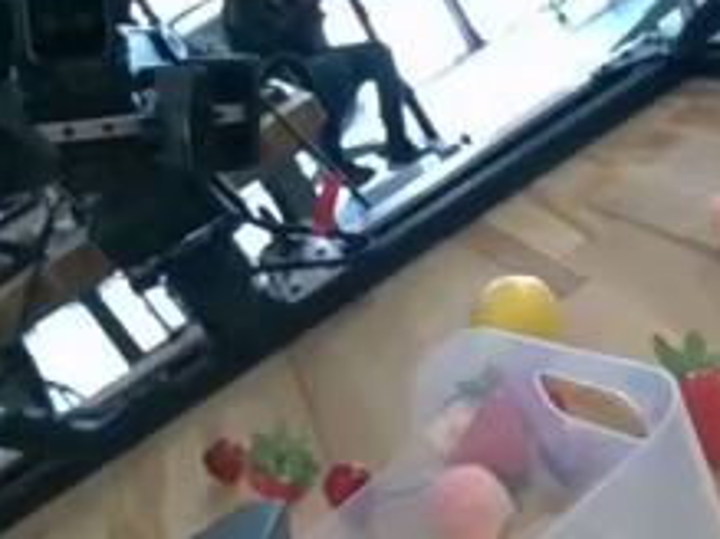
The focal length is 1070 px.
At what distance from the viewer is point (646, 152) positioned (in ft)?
2.26

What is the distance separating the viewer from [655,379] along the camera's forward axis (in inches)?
11.06

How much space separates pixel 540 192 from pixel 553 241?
0.09 m

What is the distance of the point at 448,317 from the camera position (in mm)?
636

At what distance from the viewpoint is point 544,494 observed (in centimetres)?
40.6

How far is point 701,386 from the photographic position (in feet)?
1.23

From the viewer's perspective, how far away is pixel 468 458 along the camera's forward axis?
1.349 feet

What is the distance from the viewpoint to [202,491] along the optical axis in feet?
2.02

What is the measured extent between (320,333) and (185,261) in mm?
103

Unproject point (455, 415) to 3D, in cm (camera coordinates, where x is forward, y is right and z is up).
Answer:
(40.5, 3.7, -5.6)

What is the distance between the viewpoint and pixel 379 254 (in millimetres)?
767

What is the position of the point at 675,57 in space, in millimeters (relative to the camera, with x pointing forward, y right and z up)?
(783, 233, 155)

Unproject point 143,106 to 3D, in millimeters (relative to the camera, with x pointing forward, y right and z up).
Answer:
(614, -117, 88)

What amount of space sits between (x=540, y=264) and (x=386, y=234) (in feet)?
0.61

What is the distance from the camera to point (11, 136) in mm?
552
